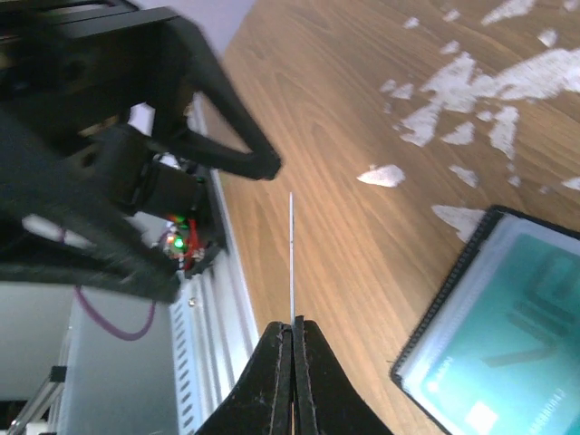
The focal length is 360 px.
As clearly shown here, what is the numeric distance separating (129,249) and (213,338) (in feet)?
0.828

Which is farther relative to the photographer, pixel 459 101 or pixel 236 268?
pixel 236 268

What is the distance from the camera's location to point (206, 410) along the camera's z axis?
0.972ft

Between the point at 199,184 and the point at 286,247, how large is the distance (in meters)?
0.181

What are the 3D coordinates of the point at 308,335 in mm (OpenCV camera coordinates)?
(4, 27, 81)

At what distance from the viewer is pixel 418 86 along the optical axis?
0.239 metres

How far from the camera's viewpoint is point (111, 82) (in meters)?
0.148

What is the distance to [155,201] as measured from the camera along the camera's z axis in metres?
0.387

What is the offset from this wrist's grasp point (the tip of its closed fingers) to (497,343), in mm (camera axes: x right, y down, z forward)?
(86, 19, 51)

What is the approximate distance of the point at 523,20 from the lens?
0.644 ft

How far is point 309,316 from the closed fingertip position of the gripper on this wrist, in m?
0.155

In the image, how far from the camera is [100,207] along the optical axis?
94 millimetres

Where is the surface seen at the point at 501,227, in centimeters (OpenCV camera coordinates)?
(9.7, 0.4, 16.2)

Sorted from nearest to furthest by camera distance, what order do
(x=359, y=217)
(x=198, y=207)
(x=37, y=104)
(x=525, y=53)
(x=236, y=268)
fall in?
1. (x=37, y=104)
2. (x=525, y=53)
3. (x=359, y=217)
4. (x=236, y=268)
5. (x=198, y=207)

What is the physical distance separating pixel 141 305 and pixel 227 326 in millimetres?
216

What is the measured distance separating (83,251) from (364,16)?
303 millimetres

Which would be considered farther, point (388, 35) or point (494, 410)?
point (388, 35)

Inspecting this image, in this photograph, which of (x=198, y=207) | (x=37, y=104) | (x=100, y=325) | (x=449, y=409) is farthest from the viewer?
(x=100, y=325)

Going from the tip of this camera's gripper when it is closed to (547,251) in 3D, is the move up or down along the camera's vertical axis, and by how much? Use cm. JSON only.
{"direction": "up", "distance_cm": 2.0}

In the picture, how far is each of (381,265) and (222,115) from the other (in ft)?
0.416

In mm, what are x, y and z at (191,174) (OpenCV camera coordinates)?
(-131, -58, 464)

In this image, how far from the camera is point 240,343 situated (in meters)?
0.295

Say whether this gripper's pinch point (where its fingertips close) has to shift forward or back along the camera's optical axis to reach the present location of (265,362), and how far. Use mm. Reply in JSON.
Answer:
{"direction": "back", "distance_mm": 26}

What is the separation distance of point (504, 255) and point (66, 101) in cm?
19.2

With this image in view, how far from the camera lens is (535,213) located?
0.162m

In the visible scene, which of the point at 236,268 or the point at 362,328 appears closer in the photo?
the point at 362,328

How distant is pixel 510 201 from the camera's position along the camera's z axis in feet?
0.563
